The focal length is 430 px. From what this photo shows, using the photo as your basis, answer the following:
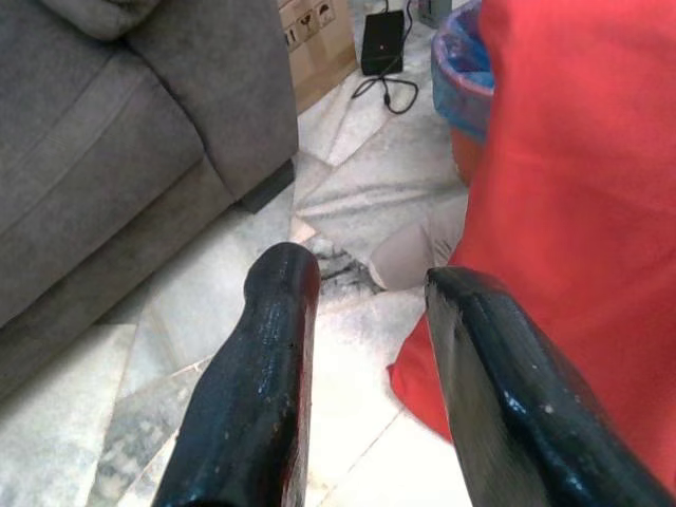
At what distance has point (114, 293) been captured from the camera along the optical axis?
72.1 centimetres

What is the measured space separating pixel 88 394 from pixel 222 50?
0.623 meters

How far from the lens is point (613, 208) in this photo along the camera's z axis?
28.4cm

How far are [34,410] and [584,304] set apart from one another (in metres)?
0.885

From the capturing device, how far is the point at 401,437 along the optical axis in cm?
62.9

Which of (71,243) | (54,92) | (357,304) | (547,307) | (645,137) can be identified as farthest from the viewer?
(357,304)

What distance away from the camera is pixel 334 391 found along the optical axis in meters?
0.678

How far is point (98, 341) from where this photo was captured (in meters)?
0.801

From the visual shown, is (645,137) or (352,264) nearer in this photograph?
(645,137)

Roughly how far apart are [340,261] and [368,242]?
6.3 centimetres

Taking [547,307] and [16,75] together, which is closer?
[547,307]

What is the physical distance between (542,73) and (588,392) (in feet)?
0.898

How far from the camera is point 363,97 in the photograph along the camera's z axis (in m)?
0.999

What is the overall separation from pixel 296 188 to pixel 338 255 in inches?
7.55

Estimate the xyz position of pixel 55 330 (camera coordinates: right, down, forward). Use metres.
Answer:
(-0.462, 0.125, 0.686)

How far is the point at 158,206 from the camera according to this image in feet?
2.223

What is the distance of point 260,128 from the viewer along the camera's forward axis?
28.58 inches

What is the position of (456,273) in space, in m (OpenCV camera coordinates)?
(0.025, 0.004, 0.093)

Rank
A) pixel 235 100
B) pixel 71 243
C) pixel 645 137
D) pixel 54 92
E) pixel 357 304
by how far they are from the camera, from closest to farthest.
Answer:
1. pixel 645 137
2. pixel 54 92
3. pixel 71 243
4. pixel 235 100
5. pixel 357 304

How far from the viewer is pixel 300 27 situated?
0.867 metres

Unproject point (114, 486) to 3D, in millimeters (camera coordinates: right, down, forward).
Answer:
(-358, 367, 668)

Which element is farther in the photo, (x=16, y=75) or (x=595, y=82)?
(x=16, y=75)

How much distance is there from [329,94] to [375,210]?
36.7cm
